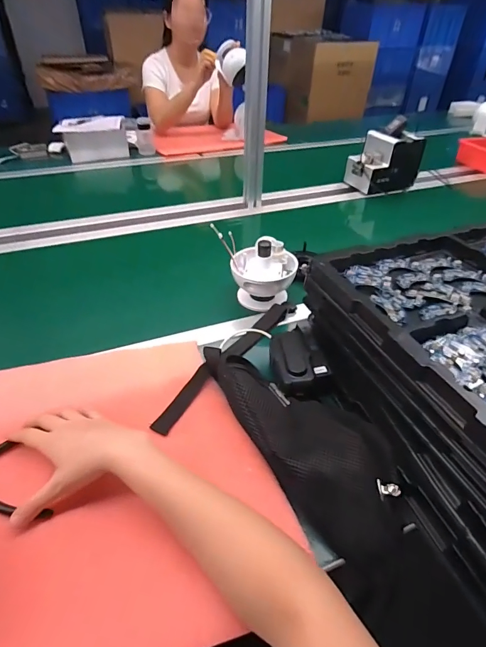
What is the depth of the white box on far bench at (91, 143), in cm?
135.8
